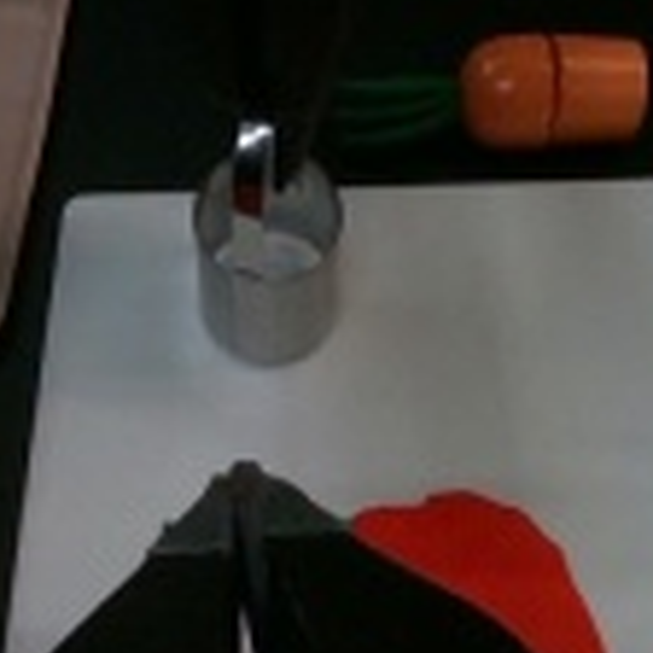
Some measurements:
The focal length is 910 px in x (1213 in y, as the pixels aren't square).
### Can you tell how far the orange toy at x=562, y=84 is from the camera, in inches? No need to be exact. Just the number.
16

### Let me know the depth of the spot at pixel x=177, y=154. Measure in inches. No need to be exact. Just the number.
16

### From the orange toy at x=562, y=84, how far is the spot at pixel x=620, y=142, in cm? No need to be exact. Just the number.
4

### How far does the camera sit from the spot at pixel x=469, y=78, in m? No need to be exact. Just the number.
0.41

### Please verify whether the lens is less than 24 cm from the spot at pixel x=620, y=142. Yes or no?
no

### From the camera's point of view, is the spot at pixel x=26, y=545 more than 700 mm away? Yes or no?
no

